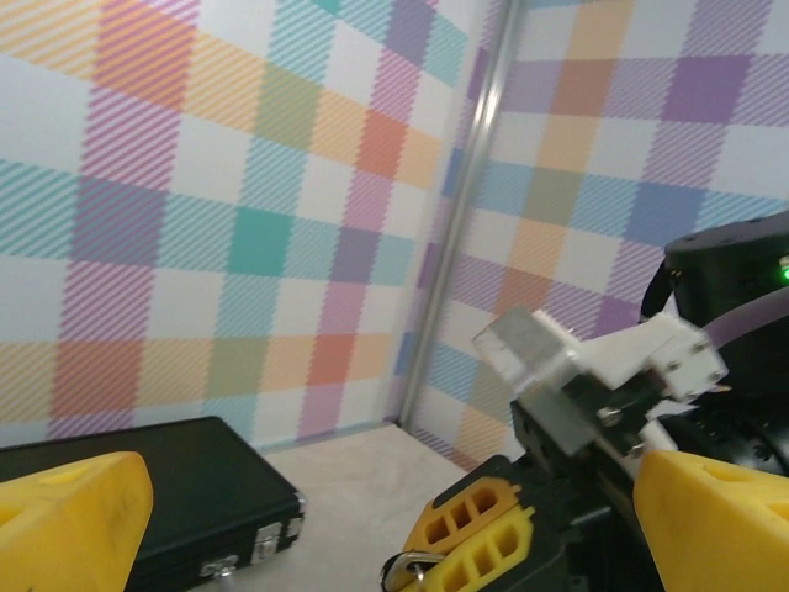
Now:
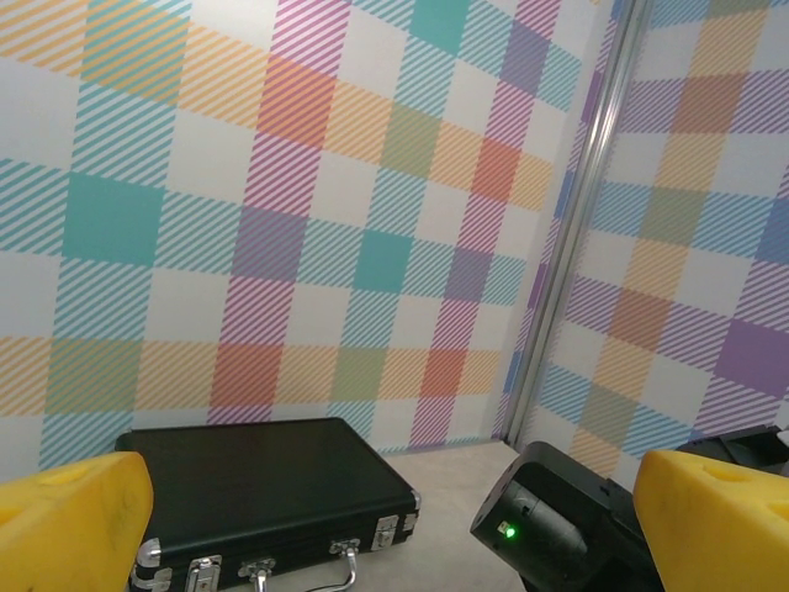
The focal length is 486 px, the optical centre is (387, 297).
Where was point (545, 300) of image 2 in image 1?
[434, 280]
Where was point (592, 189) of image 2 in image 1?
[478, 168]
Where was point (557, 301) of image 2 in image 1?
[446, 281]
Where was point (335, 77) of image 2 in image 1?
[195, 26]
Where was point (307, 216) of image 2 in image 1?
[166, 190]
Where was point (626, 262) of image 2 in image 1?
[511, 241]
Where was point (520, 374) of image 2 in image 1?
[411, 355]
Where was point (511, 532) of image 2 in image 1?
moved
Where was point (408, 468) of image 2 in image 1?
[294, 463]
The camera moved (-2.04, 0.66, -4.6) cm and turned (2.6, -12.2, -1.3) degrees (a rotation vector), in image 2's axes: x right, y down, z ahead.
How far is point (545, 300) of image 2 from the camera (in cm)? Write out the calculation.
Same point in image 1: (434, 280)
Lens distortion: small
With the camera's turn undone = (434, 280) rotated by (-2.6, 12.2, 1.3) degrees = (542, 304)
Parallax in y = 304 - 300 = 4 px, too small to triangulate
Depth by eye ~ 92.5 cm
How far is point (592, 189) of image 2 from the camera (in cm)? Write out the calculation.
Same point in image 1: (478, 168)
Lens distortion: small
With the camera's turn undone = (478, 168) rotated by (-2.6, 12.2, 1.3) degrees = (593, 187)
Parallax in y = 187 - 189 = -2 px, too small to triangulate
Depth by eye ~ 88.5 cm
